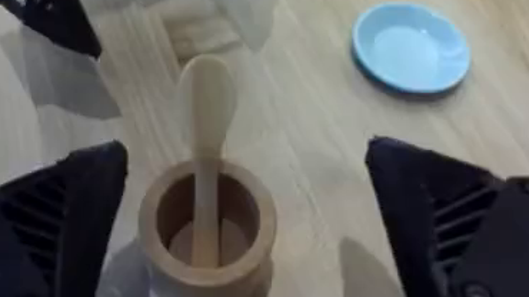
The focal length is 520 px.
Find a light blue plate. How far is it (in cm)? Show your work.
Location: (411, 47)
Edge pixels: (356, 21), (464, 75)
Apparent span = sqrt((464 - 356)**2 + (75 - 21)**2) = 121 px
Actual span ~ 7.8 cm
Depth = focal length * actual span / apparent span = 520 * 7.8 / 121 = 33.5 cm
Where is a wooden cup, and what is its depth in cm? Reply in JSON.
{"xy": [229, 286], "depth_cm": 21.1}
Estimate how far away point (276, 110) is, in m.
0.324
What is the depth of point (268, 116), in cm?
32.1
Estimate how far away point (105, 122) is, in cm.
30.9
